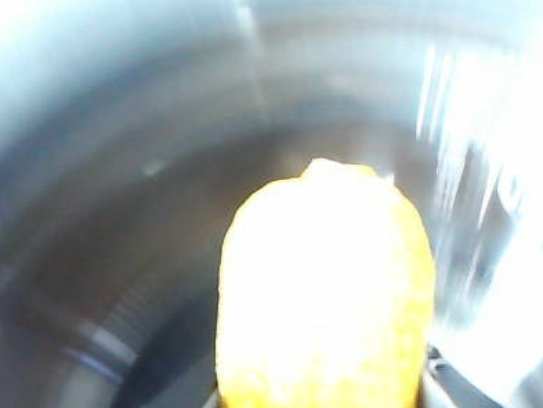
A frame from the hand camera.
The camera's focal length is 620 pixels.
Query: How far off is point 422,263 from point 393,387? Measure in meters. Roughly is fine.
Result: About 0.02 meters
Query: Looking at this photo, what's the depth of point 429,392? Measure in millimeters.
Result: About 96 millimeters
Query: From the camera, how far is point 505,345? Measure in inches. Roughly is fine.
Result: About 8 inches
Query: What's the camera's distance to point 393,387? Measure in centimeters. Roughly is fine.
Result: About 9 centimeters
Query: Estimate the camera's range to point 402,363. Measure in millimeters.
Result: About 96 millimeters
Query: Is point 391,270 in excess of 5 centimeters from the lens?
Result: Yes
